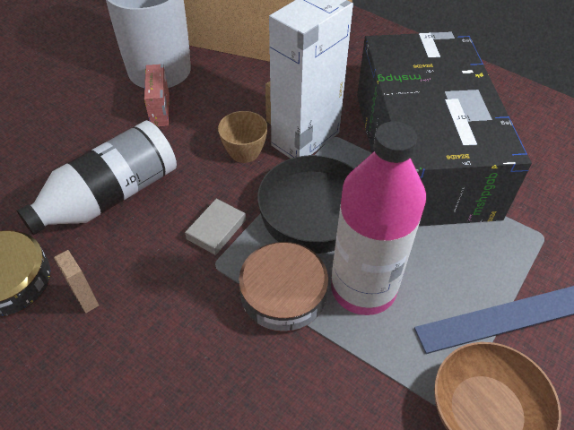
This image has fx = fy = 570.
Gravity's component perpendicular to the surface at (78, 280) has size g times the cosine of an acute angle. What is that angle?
Around 90 degrees
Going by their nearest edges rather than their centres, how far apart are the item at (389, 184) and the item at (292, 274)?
Around 6 mm
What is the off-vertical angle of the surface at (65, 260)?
Around 90 degrees
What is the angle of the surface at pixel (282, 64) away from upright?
Around 0 degrees
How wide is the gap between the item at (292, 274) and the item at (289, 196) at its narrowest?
Around 9 mm
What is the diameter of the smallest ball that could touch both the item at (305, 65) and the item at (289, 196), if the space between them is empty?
Around 12 mm
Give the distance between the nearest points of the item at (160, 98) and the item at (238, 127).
Around 79 mm
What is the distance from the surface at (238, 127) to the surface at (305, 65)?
Around 149 mm
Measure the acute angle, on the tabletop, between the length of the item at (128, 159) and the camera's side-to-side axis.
Around 43 degrees
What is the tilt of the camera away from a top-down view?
Around 38 degrees
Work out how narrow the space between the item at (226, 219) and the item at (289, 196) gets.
Around 16 mm
